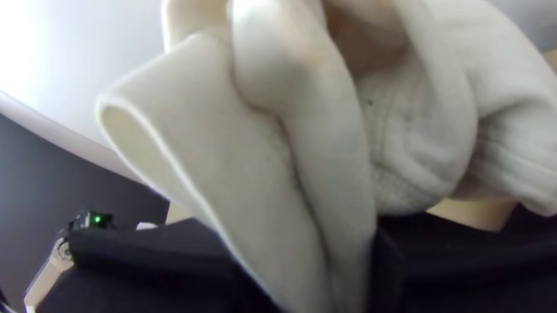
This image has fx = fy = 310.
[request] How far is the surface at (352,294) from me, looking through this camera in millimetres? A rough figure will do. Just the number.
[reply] 72
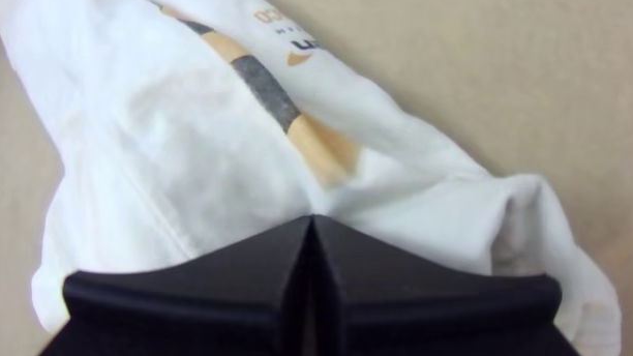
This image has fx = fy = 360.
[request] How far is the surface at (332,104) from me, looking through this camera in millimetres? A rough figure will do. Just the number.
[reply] 134
